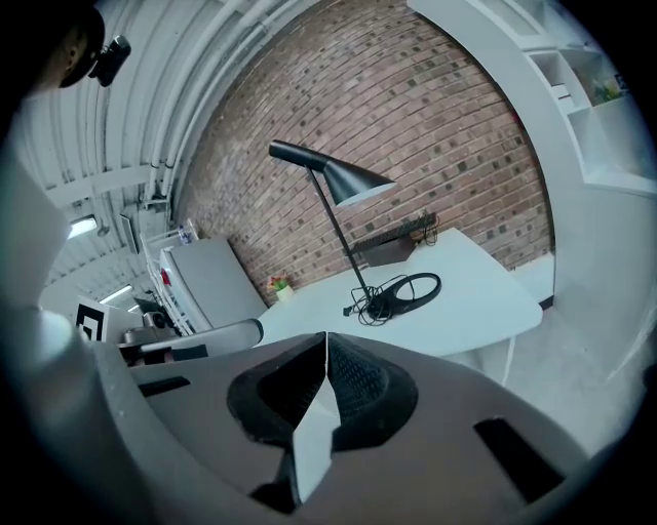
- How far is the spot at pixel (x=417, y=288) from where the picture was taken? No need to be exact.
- approximately 38 centimetres
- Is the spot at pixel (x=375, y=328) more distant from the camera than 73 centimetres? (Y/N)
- N
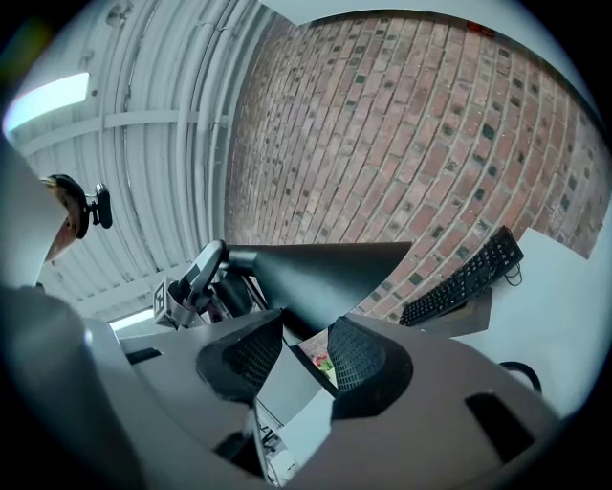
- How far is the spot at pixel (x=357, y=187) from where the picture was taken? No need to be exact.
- approximately 50 centimetres
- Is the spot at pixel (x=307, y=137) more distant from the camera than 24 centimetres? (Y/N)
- Y
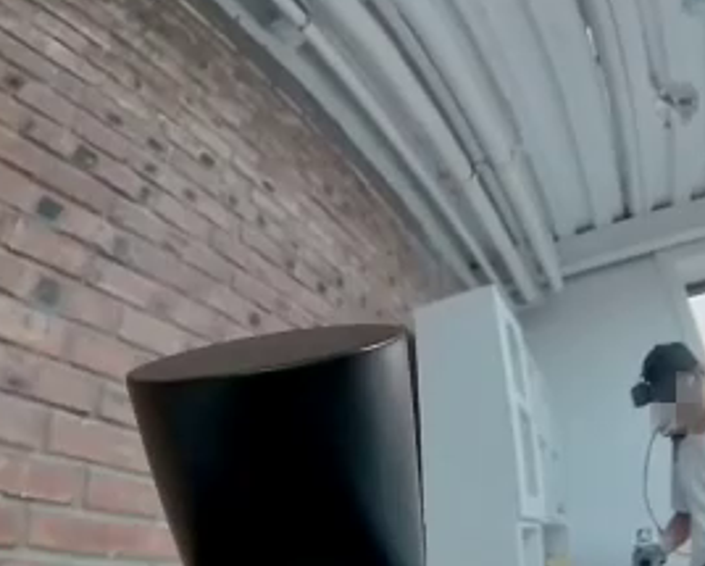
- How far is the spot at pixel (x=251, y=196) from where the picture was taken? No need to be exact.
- approximately 88 centimetres
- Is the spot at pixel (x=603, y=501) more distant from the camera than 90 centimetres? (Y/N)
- Y
